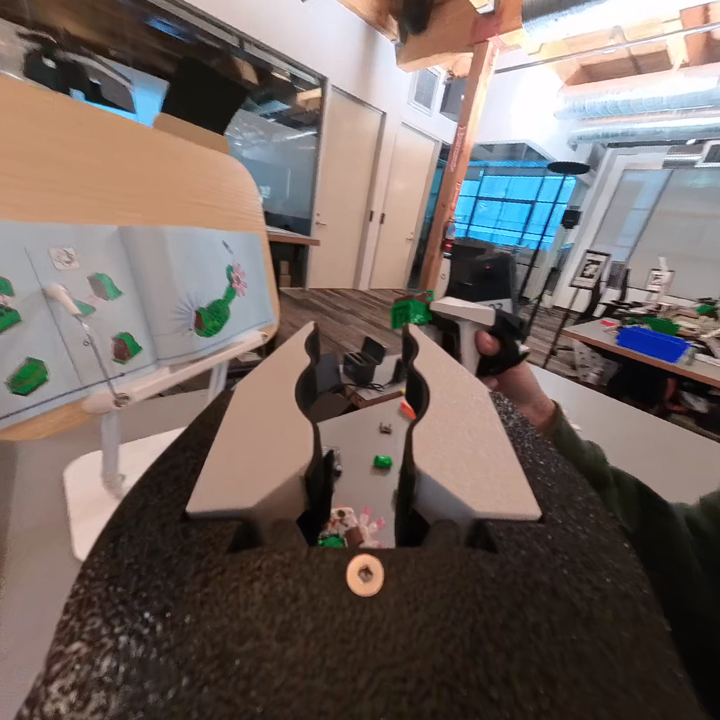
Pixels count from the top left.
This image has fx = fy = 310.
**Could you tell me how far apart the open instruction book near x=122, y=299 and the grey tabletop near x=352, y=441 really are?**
~14.4 in

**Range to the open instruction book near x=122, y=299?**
~10.4 in

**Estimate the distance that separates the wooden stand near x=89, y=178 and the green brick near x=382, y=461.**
~17.4 in

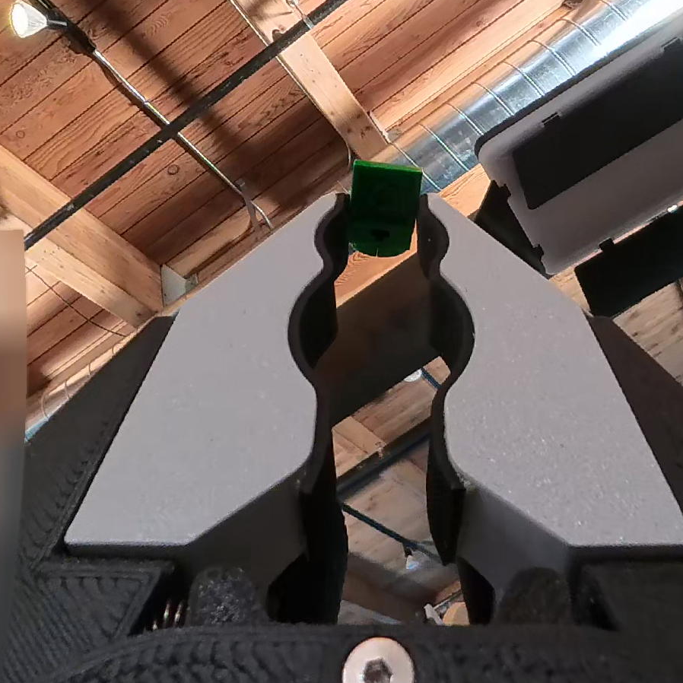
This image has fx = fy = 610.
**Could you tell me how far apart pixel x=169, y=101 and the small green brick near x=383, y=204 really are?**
~103.9 in

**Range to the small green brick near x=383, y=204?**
~5.4 in

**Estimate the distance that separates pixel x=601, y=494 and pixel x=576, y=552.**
~0.3 in

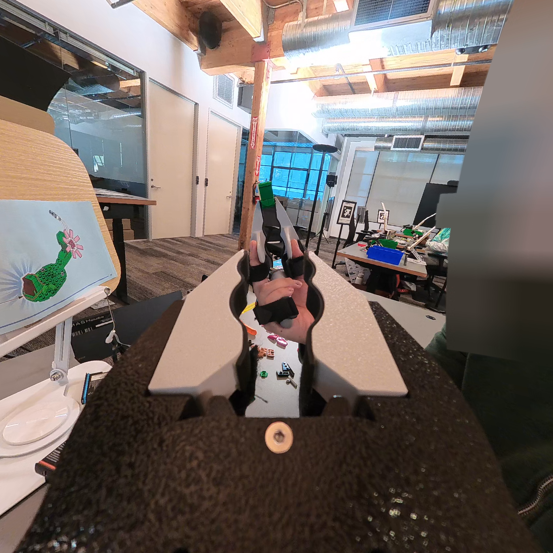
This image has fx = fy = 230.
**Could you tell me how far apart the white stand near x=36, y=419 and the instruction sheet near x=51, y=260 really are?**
~8.6 in

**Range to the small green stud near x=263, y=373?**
~18.5 in

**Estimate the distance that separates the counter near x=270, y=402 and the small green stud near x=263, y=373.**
~2.7 in

